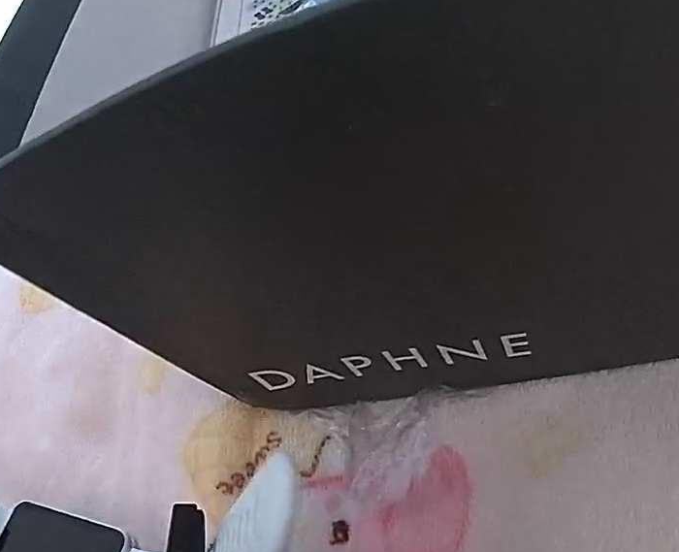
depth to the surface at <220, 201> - 0.096 m
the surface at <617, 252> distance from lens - 0.101 m
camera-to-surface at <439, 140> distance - 0.084 m
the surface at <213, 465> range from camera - 0.169 m
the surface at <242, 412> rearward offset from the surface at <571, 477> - 0.056 m
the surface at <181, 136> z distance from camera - 0.084 m
